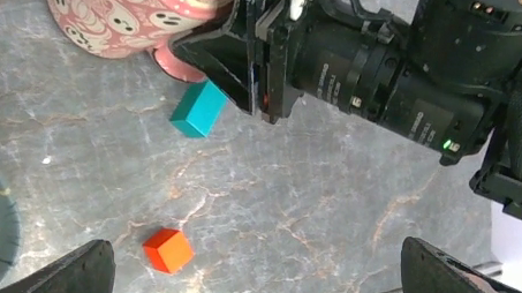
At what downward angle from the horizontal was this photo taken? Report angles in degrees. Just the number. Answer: 48
